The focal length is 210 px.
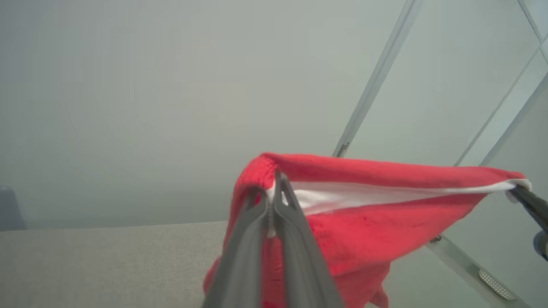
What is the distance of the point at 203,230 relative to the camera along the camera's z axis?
0.386 metres

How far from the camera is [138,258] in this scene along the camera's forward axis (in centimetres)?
29.8

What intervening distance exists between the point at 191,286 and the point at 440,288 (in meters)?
0.557

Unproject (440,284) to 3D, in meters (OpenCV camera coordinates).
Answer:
(0.402, 0.293, 0.483)

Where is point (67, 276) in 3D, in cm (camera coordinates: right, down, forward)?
(-25.6, 14.2, 24.5)

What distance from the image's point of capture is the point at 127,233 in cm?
32.9

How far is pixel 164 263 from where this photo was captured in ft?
1.000

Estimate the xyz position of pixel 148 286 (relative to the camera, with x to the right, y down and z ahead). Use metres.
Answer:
(-0.164, 0.163, 0.269)

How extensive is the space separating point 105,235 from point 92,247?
26 mm

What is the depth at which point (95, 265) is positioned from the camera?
26.9cm

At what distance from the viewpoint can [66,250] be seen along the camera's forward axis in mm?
272

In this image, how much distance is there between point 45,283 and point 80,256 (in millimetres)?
47

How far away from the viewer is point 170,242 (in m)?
0.340

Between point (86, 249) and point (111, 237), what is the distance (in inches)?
1.38

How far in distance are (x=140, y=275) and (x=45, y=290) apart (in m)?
0.101

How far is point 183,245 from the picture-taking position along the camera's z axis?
1.131ft

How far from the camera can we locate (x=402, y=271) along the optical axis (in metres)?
0.471

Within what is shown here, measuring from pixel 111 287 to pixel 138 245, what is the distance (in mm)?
72
